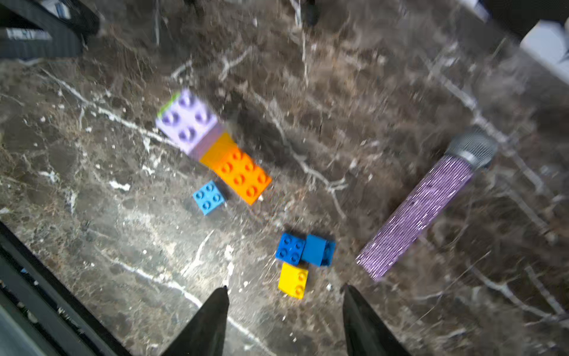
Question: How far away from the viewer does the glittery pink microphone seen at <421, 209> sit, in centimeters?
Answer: That's 25.3 cm.

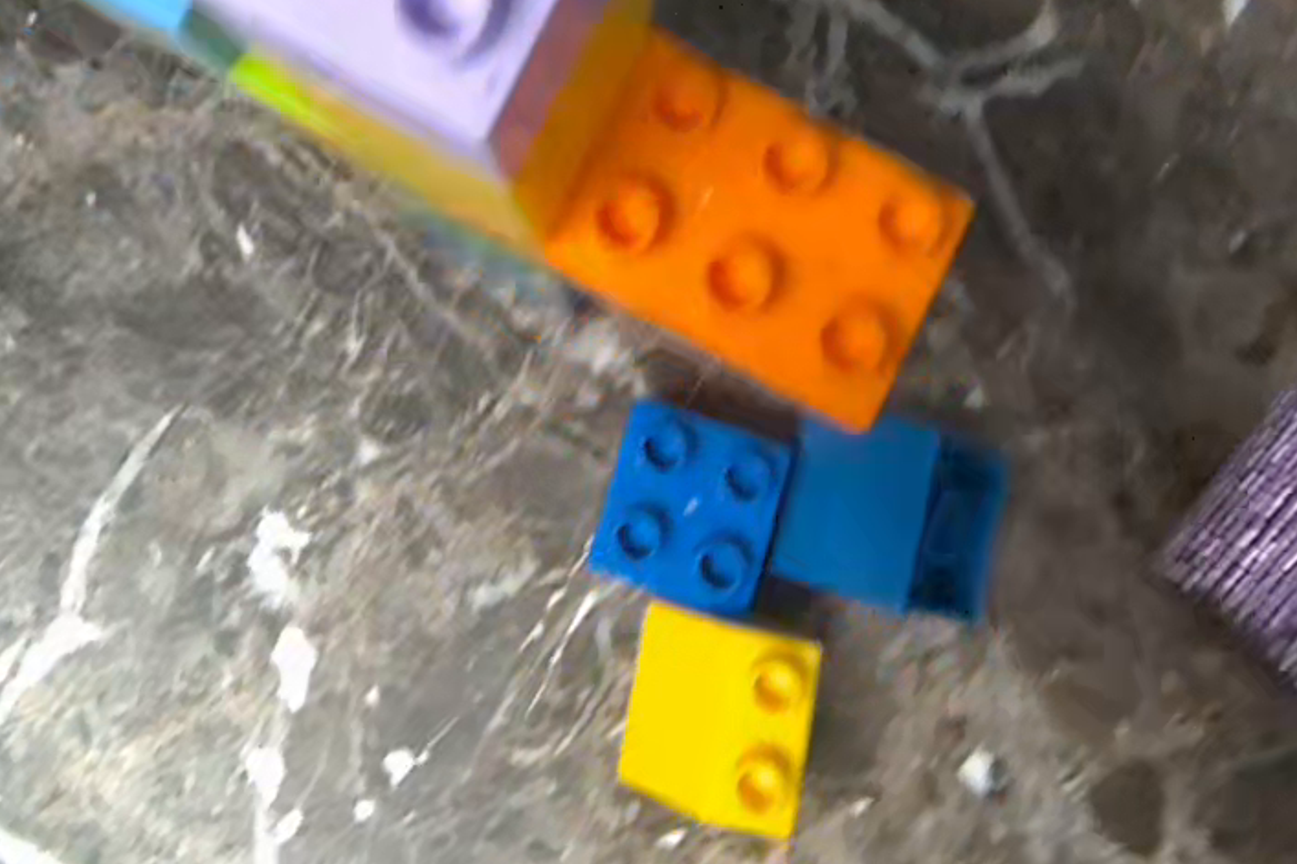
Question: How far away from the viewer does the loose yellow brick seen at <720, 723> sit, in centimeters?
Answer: That's 22.2 cm.

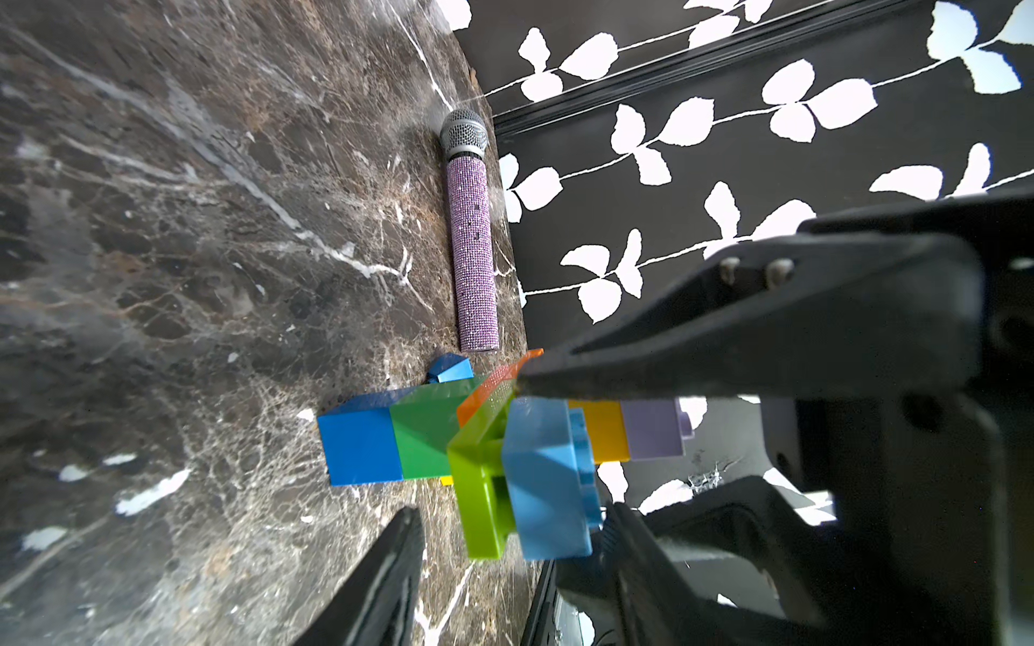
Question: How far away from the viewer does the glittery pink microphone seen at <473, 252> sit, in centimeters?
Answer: That's 34.6 cm.

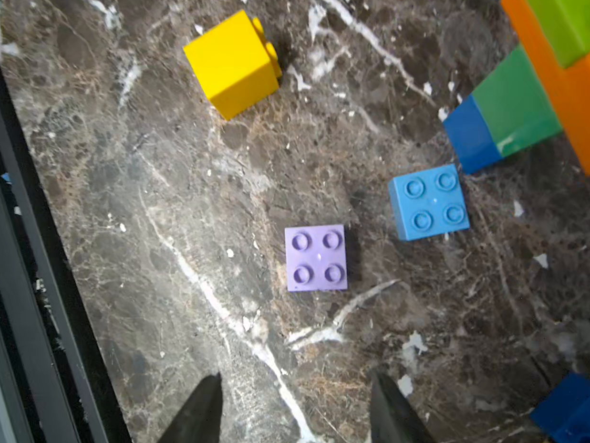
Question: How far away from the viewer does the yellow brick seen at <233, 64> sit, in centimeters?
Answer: That's 17.1 cm.

